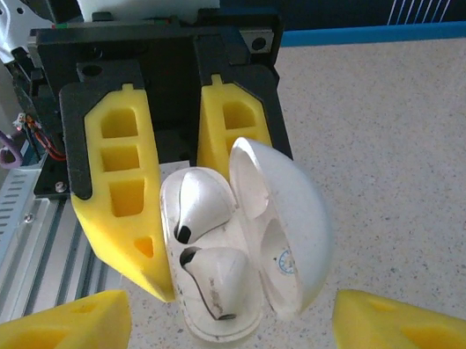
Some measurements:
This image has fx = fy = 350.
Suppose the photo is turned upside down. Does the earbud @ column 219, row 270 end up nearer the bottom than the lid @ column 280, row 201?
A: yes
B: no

B

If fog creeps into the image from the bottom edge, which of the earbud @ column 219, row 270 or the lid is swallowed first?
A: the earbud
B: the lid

A

